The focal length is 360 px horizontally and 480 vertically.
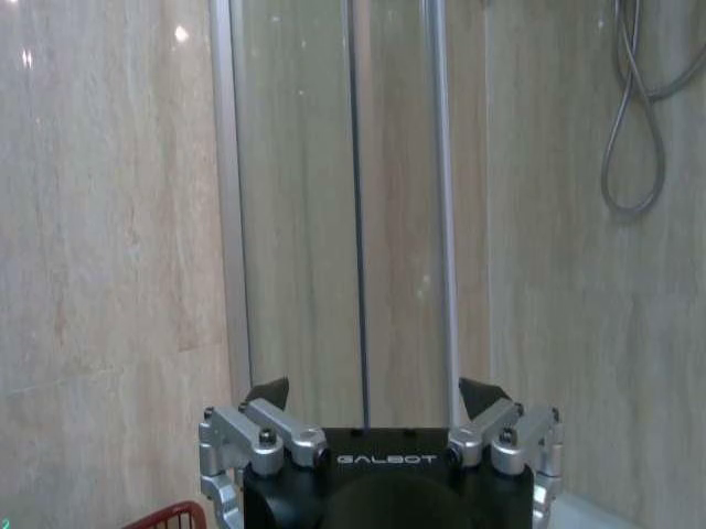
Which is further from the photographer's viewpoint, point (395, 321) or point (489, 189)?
point (489, 189)

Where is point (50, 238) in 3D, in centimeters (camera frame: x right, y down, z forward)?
(-46.2, -3.6, 54.0)

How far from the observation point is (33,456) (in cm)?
54.0

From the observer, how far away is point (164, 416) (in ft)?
2.10

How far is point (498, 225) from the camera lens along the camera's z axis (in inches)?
44.89

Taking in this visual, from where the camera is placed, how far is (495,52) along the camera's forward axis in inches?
44.64

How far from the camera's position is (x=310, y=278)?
798mm

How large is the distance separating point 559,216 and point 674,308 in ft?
0.98

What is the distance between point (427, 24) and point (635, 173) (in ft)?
2.59

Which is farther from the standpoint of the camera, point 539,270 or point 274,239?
point 539,270

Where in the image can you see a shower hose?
(629, 121)

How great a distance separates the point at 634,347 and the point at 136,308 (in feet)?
3.60

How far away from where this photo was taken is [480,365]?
1.16 meters

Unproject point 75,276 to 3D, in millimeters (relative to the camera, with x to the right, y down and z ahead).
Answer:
(-439, 7, 559)

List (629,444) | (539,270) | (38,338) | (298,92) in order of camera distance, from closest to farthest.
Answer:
1. (38,338)
2. (298,92)
3. (629,444)
4. (539,270)

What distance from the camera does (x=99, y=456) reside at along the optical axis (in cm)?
58.7

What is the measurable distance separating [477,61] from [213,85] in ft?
2.75

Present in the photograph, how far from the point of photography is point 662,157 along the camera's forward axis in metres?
0.83
